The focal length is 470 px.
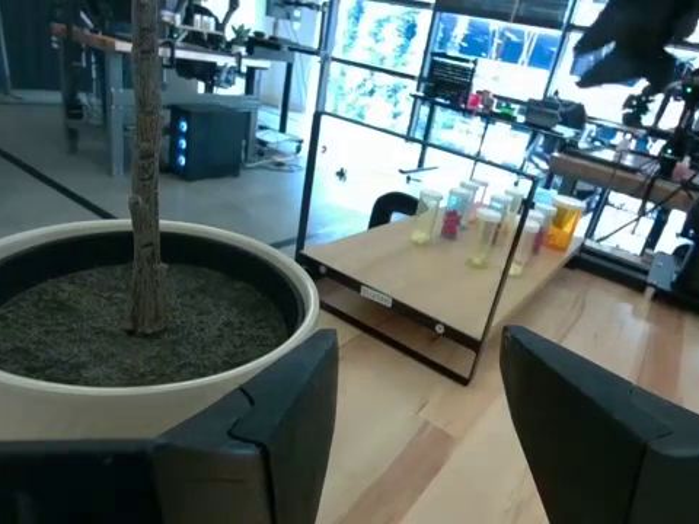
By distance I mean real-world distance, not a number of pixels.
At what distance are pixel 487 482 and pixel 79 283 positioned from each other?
26.9 cm

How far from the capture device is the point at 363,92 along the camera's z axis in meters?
3.991

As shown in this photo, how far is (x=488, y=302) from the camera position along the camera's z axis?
44.2 centimetres

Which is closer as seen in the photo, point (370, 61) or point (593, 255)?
point (593, 255)

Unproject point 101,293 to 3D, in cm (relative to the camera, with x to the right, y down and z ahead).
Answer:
(-10.7, 1.4, 20.9)

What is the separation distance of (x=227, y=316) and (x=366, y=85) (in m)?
4.039

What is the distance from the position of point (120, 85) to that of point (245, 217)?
38.03 inches

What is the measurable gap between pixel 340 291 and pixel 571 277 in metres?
0.375

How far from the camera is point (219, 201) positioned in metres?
2.740

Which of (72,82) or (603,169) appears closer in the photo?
(603,169)

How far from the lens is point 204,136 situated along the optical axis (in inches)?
113.39

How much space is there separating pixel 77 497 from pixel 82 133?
143.29 inches

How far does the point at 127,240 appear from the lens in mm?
228

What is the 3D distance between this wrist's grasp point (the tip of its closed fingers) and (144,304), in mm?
124

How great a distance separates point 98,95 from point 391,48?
218.3 cm

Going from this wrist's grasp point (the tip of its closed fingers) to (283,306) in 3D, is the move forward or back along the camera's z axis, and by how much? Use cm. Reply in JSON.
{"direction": "forward", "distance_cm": 11.4}

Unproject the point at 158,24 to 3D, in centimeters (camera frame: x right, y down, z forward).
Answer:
(-6.0, -7.5, 15.3)

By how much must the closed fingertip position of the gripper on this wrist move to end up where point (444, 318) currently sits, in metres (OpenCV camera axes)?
(0.066, 0.028, 0.294)

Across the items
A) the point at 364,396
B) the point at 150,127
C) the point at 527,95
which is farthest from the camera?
the point at 527,95

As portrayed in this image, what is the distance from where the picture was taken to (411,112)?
3.912 metres

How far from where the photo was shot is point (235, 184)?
3.066 metres

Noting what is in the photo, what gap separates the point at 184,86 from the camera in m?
3.267

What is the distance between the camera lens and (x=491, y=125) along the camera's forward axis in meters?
3.454

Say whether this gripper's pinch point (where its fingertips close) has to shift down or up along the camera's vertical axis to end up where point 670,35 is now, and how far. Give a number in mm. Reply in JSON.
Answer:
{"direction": "up", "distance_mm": 229}

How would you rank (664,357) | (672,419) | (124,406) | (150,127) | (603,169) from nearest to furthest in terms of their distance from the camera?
(672,419) → (124,406) → (150,127) → (664,357) → (603,169)

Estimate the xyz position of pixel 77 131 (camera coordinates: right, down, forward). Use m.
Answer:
(-1.671, -0.804, 2.992)

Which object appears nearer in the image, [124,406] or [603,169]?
[124,406]
